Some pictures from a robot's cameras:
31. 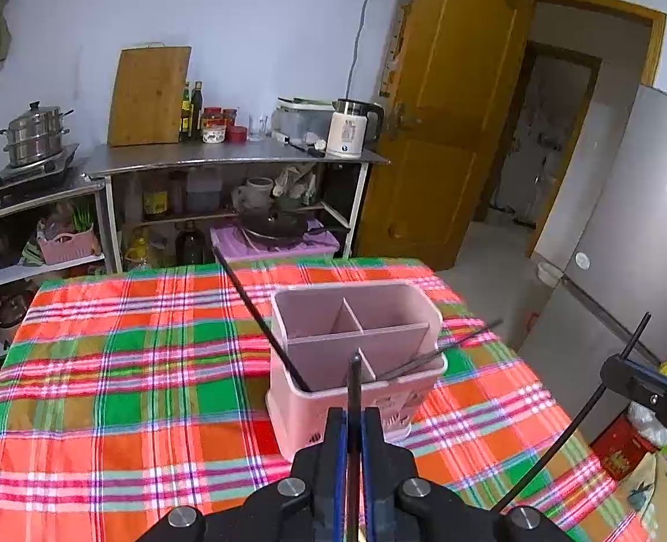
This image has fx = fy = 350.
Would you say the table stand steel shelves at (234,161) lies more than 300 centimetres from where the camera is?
No.

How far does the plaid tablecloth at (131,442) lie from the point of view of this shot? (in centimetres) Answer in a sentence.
That's 28.1 centimetres.

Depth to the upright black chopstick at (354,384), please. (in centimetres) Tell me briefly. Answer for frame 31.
12.7 centimetres from the camera.

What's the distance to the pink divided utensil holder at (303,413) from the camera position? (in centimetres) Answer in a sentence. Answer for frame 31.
That's 26.5 centimetres.

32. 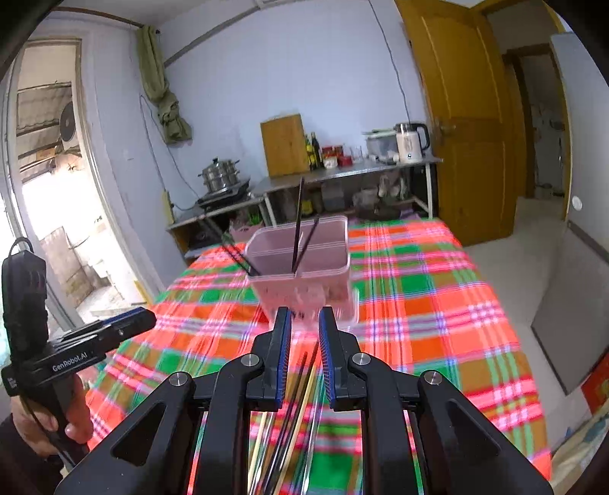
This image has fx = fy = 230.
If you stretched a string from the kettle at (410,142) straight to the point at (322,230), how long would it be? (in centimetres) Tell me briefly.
approx 114.6 centimetres

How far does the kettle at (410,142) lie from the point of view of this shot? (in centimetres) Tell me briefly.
Maybe 113.7 centimetres.

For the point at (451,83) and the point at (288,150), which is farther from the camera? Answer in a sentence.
The point at (288,150) is the more distant one.

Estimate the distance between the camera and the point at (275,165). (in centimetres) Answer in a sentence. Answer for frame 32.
It's about 167.0 centimetres away.

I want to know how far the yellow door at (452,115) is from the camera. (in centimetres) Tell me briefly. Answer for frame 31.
161.7 centimetres or so.

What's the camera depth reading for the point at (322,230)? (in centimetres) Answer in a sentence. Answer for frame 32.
The point at (322,230) sits about 36.5 centimetres away.

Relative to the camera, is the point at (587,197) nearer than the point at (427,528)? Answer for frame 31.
No.

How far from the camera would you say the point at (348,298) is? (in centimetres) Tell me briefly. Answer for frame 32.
Roughly 31.5 centimetres.

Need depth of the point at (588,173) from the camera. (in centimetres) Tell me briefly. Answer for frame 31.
Depth: 225.3 centimetres.

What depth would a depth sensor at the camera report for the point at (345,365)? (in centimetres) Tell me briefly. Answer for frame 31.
Somewhere near 31.3 centimetres.

